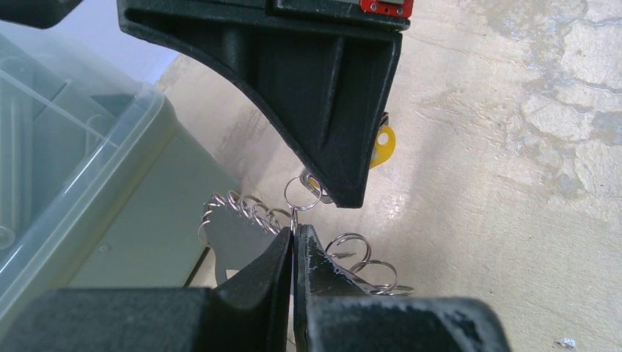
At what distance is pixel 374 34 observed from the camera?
11.7 cm

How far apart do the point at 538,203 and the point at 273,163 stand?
0.205 metres

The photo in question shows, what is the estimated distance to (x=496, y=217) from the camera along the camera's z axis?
178 millimetres

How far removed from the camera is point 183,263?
248 millimetres

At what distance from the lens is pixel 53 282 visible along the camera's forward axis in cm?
17.2

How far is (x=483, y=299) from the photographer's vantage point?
6.29 inches

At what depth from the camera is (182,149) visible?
22.8cm

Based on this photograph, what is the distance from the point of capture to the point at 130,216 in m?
0.203

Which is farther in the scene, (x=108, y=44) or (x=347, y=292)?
(x=108, y=44)

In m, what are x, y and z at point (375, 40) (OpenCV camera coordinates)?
(0.022, -0.052, 0.118)

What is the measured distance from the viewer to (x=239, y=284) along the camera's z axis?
79mm

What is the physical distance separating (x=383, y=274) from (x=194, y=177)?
0.512 ft

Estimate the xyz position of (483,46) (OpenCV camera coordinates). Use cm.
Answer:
(13.5, -10.7, 25.2)

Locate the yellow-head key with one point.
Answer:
(383, 141)

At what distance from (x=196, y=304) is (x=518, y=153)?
8.35 inches

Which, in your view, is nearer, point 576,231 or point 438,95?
point 576,231

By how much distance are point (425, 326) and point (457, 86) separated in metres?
0.248

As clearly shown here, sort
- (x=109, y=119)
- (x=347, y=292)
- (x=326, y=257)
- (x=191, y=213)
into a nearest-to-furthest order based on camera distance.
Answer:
1. (x=347, y=292)
2. (x=326, y=257)
3. (x=109, y=119)
4. (x=191, y=213)
